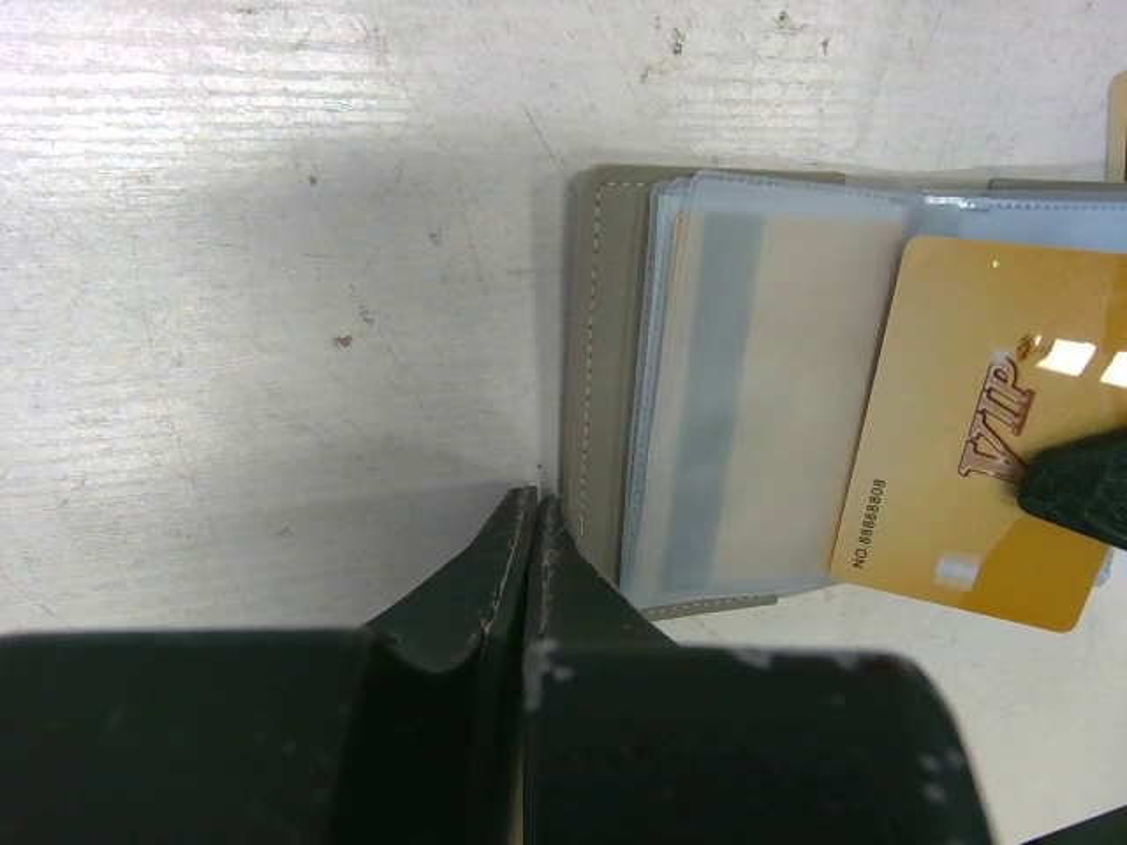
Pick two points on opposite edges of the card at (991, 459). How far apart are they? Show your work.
Actual span ~ 8.5 cm
Opposite edges: (958, 606), (1040, 247)
Apparent span = sqrt((1040 - 958)**2 + (606 - 247)**2) = 368 px
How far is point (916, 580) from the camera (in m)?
0.169
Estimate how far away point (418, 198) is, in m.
0.126
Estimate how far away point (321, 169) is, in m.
0.119
